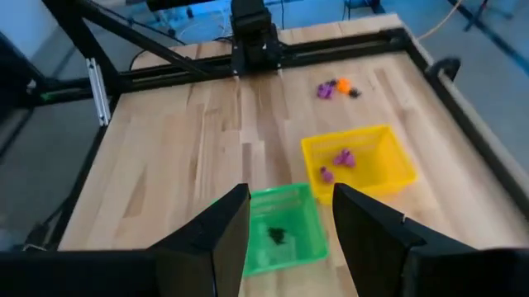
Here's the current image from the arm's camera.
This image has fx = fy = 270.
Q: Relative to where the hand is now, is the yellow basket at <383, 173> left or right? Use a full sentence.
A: Measured against the claw, the yellow basket at <383, 173> lies right.
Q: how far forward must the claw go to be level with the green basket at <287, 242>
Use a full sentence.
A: In the gripper's forward direction, the gap from the tips to the green basket at <287, 242> measures 228 mm.
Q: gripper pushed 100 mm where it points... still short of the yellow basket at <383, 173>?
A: yes
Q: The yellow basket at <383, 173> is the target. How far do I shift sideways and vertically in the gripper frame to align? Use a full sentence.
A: The sideways and vertical offset from the gripper's axis to the yellow basket at <383, 173> is 182 mm right and 145 mm down.
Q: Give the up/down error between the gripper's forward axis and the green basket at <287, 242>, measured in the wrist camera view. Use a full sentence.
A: Viewed through the wrist-mounted camera, the green basket at <287, 242> is displaced vertically from the gripper's boresight by 218 mm down.
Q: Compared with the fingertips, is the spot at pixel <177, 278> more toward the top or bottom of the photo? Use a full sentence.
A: The spot at pixel <177, 278> is closer to the bottom edge than the fingertips.
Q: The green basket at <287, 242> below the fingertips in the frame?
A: Yes.
